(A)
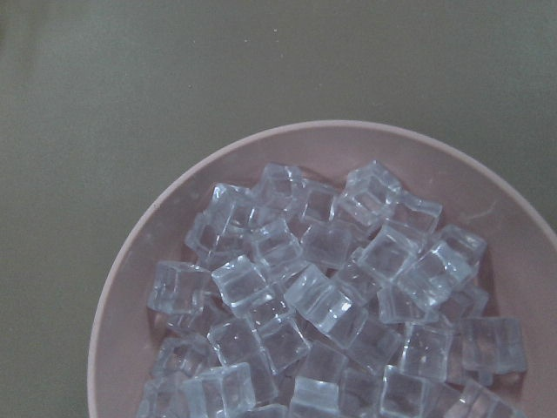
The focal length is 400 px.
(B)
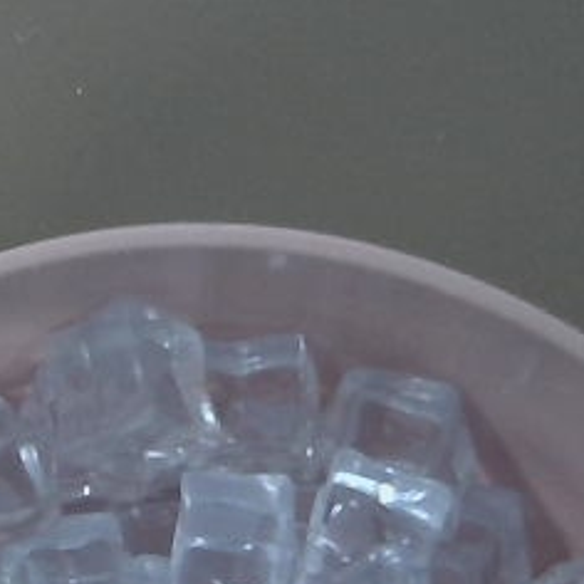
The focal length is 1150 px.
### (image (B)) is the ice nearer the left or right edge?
Left.

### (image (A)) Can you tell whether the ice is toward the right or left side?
Left.

